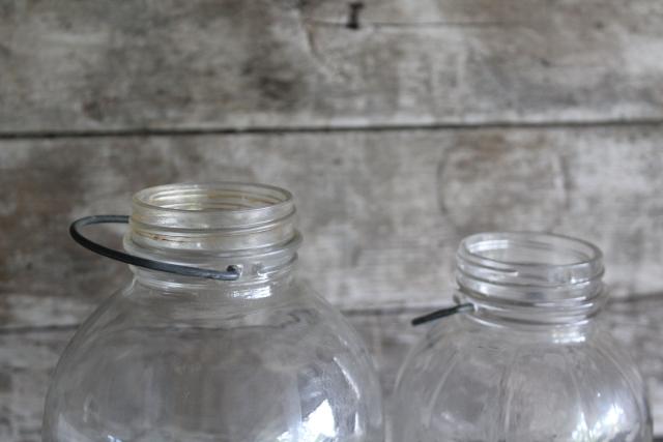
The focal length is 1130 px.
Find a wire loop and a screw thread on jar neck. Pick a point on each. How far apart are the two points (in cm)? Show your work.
Wire loop: pixel (142, 261), depth ~ 46.4 cm
Screw thread on jar neck: pixel (215, 226), depth ~ 46.5 cm
Difference in the image plane ~ 3.3 cm
Depth difference = 46.5 - 46.4 = 0.1 cm
Straight-line distance = sqrt(difference in the image plane**2 + depth difference**2) = sqrt(3.3**2 + 0.1**2) = 3.3 cm
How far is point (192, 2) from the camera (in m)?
0.610
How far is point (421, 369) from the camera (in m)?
0.541
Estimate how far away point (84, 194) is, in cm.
61.9
